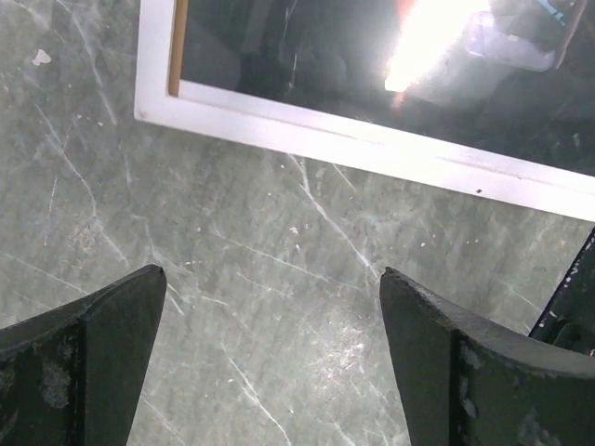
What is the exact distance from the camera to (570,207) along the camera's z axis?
316 millimetres

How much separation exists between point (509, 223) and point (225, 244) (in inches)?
8.93

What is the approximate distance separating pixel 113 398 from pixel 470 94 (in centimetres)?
27.7

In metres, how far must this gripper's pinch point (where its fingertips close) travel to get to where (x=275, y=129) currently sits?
0.163

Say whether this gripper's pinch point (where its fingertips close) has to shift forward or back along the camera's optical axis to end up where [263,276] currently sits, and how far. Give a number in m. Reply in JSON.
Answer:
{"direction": "forward", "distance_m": 0.158}

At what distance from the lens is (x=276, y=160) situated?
0.997 ft

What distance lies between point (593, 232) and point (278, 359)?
27.7cm

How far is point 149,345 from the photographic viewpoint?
13.0 cm

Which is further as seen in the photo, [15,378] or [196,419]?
[196,419]

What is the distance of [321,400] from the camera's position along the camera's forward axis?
316mm

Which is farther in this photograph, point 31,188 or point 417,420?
point 31,188

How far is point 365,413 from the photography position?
0.320 meters

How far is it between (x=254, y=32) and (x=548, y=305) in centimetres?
31.2

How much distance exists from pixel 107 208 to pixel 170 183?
5.0 cm

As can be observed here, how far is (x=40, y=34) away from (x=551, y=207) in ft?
1.316

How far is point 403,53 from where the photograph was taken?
0.267 meters

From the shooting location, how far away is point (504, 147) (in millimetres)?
296

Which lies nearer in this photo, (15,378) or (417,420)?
(15,378)

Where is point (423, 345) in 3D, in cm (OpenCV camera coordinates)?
(3.3, 3.2, 10.5)

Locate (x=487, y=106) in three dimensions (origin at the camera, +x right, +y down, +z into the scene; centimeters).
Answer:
(13.2, -8.1, 28.1)

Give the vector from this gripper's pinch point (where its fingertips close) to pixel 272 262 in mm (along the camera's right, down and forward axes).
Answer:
(-9, 12, 158)

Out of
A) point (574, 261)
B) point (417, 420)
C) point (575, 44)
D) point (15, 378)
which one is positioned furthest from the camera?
point (574, 261)

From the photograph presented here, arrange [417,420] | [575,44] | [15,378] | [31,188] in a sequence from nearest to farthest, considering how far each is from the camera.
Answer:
[15,378] → [417,420] → [575,44] → [31,188]

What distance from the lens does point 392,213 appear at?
1.033 feet

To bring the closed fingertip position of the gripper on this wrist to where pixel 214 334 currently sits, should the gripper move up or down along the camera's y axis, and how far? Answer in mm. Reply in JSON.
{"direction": "down", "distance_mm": 67}

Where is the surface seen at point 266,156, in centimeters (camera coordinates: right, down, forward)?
(-2.4, -5.0, 30.3)

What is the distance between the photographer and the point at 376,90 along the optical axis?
0.277 m
